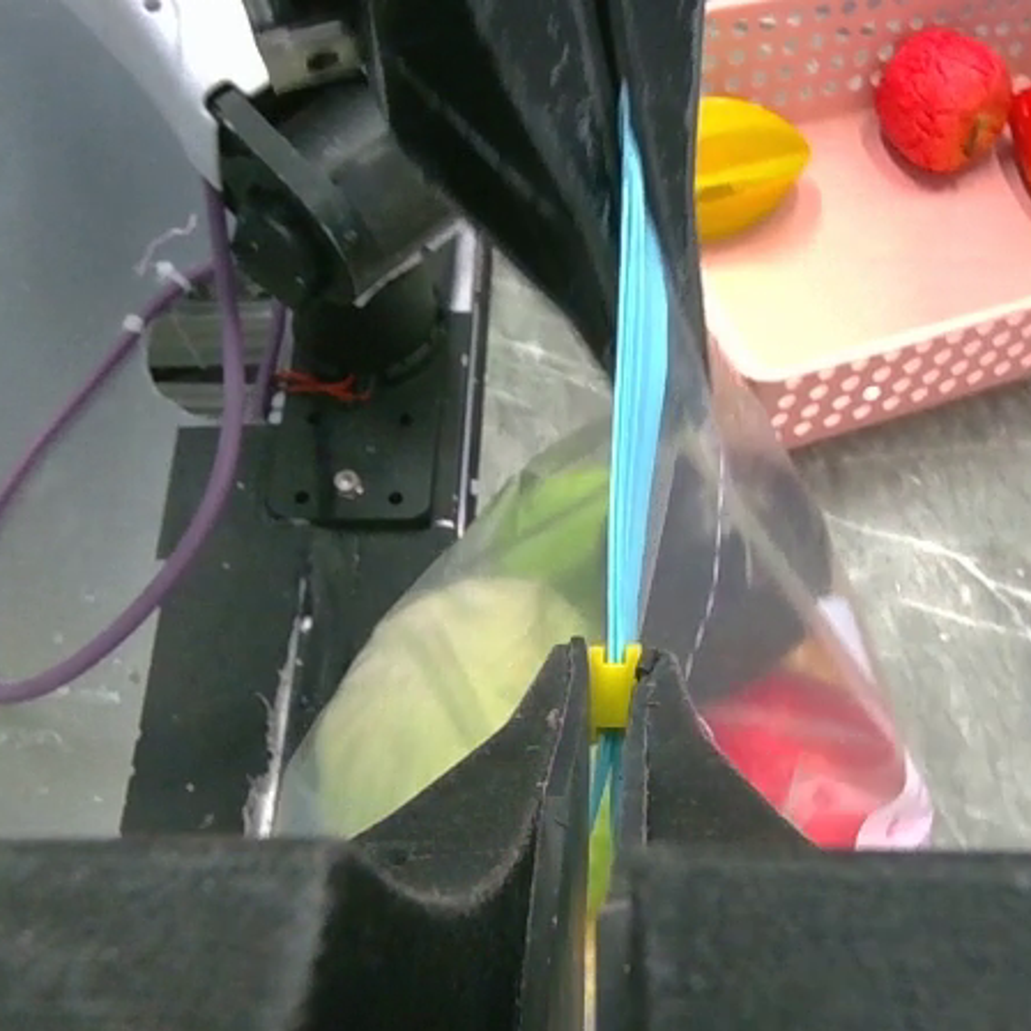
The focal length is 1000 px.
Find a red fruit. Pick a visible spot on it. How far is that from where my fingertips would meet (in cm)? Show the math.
Where the fingertips would meet: pixel (616, 673), depth ≈ 14.9 cm
Red fruit: pixel (944, 74), depth ≈ 50.1 cm
Forward = object depth − fingertip depth = 50.1 − 14.9 = 35.2 cm
Right of the fingertips ≈ 15.2 cm
Down from the fingertips ≈ -25.7 cm
Distance = √(forward² + right² + down²) = √(35.2² + 15.2² + (-25.7)²) = 46.2 cm
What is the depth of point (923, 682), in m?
0.42
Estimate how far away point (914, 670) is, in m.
0.42
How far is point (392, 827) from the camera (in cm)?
8.2
